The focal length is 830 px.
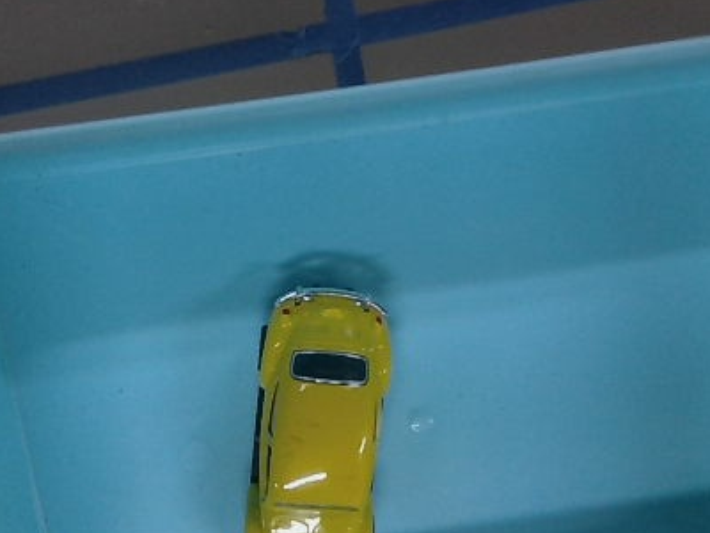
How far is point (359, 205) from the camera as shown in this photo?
0.300 m

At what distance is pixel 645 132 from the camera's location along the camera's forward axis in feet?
0.993

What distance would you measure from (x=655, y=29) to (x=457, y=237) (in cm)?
10.2

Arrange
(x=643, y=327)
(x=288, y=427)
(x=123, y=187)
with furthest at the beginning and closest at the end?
(x=643, y=327), (x=123, y=187), (x=288, y=427)

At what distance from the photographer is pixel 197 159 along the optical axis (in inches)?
11.55

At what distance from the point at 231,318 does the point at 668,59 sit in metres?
0.172

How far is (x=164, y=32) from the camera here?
0.290 m

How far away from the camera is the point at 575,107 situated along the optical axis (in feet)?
0.983

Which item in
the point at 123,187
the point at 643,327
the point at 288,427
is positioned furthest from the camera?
the point at 643,327

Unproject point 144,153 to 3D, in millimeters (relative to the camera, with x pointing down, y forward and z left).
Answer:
(-40, 291, 74)

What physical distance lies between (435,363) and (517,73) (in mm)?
141

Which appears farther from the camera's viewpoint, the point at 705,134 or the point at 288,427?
the point at 705,134

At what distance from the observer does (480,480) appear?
32.2 centimetres

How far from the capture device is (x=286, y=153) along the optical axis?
295mm

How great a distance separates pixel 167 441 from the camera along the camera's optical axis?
310mm

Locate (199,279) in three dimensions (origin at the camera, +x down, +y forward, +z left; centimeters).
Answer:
(0.5, 30.1, 5.7)

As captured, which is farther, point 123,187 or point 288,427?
point 123,187

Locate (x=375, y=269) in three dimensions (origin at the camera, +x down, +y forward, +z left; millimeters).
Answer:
(1, 305, -7)

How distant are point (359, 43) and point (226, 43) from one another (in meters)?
0.047

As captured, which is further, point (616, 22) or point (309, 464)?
point (616, 22)

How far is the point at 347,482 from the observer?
10.93 inches

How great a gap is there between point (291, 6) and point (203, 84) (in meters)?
0.041

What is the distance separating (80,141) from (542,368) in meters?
0.193
